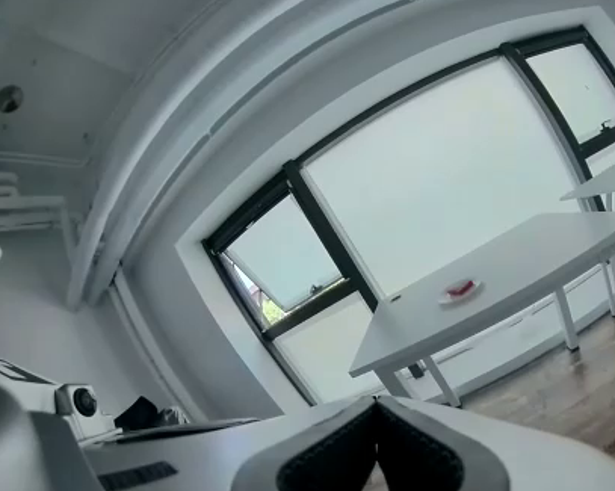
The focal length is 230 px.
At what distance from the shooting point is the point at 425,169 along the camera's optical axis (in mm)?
1183

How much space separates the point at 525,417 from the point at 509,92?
6.078 ft

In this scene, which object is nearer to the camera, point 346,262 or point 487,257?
point 487,257

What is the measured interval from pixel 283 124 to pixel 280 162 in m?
0.24

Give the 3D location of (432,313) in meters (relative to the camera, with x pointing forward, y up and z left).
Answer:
(0.555, -0.189, -0.348)

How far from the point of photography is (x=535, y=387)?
0.62 metres

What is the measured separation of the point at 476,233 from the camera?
3.557 ft

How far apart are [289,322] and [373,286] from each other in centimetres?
63.9

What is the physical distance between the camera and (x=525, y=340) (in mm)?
853

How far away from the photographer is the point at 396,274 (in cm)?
127.7

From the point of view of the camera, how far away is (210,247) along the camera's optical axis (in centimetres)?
171.7

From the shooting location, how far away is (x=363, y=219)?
52.57 inches

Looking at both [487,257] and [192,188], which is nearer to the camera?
[487,257]

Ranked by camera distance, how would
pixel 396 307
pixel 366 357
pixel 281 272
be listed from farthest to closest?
pixel 281 272
pixel 396 307
pixel 366 357

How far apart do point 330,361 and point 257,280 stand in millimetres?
774

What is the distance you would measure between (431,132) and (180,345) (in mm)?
2230

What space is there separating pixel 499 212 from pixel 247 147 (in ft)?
4.88

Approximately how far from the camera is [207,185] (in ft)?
4.60

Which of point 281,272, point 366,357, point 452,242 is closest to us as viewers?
point 366,357

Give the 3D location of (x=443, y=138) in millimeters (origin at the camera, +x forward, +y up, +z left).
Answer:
(1133, 660, -746)

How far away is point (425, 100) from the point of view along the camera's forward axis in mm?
1152

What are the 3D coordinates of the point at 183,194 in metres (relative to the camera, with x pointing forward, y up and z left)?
(1.483, 0.338, 0.805)
